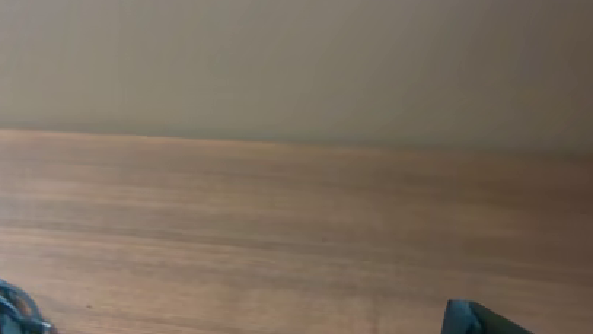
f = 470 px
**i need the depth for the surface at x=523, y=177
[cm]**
around 59.3 centimetres

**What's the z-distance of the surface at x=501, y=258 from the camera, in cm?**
around 44.4 centimetres

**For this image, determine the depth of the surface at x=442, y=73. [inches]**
around 24.2 inches

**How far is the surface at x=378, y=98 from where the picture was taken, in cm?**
around 62.7 centimetres

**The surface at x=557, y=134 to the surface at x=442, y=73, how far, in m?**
around 0.172 metres

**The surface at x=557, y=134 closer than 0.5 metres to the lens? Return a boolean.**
false

